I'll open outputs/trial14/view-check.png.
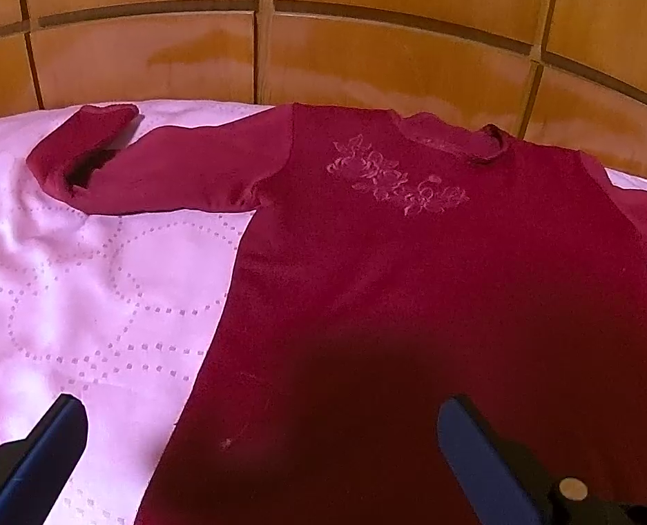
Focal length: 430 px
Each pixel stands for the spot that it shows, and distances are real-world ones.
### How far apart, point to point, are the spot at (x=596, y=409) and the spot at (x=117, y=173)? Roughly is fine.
Roughly 431 millimeters.

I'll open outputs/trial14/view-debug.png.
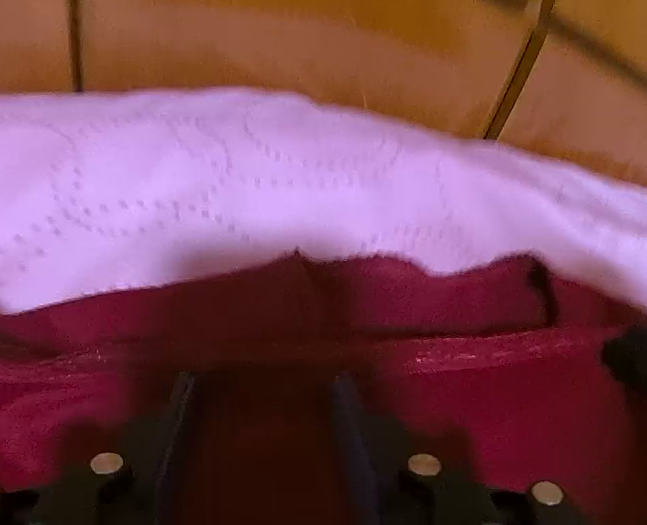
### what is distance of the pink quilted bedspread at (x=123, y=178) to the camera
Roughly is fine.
Roughly 214 millimeters.

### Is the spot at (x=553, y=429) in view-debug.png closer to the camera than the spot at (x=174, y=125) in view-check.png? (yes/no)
Yes.

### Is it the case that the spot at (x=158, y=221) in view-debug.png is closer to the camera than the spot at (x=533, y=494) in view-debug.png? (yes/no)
No.

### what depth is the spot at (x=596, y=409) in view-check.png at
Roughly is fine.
Roughly 220 millimeters.

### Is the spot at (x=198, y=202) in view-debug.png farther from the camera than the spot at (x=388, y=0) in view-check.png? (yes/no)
No.

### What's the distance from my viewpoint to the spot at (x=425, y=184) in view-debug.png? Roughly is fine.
Roughly 271 millimeters.

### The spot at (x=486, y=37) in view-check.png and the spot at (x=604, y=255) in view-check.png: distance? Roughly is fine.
Roughly 326 millimeters.

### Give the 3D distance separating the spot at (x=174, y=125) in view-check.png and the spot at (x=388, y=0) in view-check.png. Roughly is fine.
Roughly 313 millimeters.

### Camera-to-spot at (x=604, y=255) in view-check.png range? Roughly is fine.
Roughly 336 millimeters.

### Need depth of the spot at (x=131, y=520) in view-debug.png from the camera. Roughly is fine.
Roughly 58 millimeters.

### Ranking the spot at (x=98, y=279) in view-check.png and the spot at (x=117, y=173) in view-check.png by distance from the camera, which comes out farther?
The spot at (x=117, y=173) in view-check.png.

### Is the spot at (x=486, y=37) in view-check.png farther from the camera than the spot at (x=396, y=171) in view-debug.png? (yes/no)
Yes.

